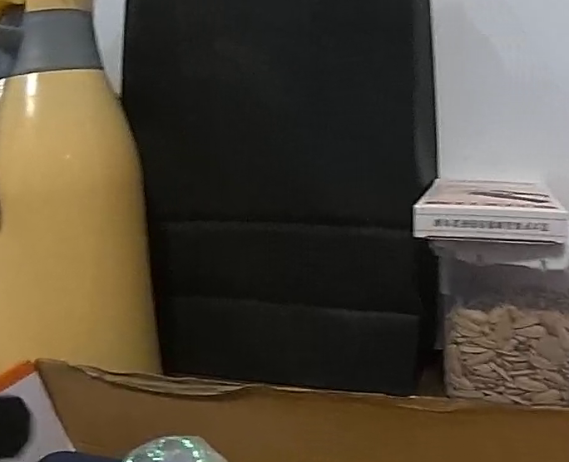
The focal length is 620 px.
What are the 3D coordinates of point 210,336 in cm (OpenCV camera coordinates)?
(-6.2, 8.6, 50.5)

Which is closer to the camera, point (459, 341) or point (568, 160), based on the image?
point (459, 341)

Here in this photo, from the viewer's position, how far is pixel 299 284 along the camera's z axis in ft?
1.536

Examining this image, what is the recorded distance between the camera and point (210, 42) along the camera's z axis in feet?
1.568

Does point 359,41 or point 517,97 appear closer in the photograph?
point 359,41

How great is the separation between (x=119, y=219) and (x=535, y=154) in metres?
0.342

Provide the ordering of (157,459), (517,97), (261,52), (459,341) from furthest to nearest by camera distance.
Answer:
(517,97) > (261,52) > (459,341) > (157,459)

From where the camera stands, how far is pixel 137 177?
434 millimetres

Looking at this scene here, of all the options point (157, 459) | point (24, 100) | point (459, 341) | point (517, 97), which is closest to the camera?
point (157, 459)

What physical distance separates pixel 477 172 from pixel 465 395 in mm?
201

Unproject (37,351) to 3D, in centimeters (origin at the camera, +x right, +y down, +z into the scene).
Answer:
(-16.8, 7.6, 38.8)

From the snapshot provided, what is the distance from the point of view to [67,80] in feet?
1.294

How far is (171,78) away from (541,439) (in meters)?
0.387

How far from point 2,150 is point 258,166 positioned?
0.191 meters

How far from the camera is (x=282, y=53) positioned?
45.2 centimetres

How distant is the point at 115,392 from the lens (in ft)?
1.101

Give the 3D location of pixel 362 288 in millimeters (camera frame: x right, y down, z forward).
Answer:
(57, 42, 448)

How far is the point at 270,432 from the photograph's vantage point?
306 mm

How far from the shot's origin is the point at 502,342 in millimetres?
402

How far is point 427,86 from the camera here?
17.26 inches

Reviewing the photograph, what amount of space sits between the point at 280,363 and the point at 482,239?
194mm

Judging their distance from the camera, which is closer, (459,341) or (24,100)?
(24,100)

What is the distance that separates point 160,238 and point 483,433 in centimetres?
32.6
